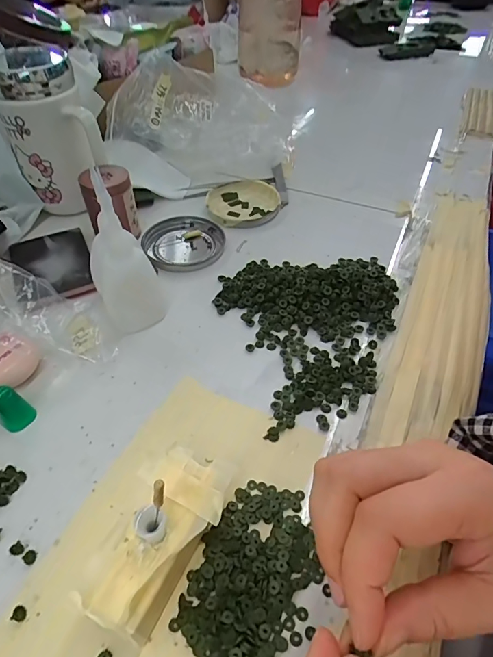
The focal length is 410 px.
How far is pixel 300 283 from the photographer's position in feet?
1.134

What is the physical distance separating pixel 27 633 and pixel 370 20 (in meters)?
1.179

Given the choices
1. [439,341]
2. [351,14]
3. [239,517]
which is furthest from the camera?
[351,14]

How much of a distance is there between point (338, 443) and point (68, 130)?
361 mm

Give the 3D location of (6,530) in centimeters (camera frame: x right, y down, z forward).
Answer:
(-13.4, 11.3, 23.2)

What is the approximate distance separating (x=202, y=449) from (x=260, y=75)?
26.86 inches

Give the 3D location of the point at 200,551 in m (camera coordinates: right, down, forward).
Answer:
(-0.025, 0.121, 0.225)

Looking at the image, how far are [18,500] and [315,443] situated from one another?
18.2 cm

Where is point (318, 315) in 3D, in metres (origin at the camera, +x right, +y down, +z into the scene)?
(0.058, -0.010, 0.337)

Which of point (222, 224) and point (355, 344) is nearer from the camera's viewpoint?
point (355, 344)

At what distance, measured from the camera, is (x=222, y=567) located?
0.215 meters

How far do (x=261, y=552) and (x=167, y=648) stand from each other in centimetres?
6.1

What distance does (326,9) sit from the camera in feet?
3.622

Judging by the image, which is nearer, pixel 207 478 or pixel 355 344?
pixel 207 478

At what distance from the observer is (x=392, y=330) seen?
1.087 ft

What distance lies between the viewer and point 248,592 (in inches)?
8.16

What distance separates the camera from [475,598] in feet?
0.517

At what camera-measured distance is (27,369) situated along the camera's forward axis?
29.0 cm

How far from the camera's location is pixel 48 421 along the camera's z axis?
0.914ft

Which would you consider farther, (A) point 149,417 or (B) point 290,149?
(B) point 290,149

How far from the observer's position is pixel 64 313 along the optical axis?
0.332 metres

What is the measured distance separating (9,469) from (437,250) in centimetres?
39.1

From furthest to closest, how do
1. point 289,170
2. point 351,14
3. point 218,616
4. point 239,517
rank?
1. point 351,14
2. point 289,170
3. point 239,517
4. point 218,616
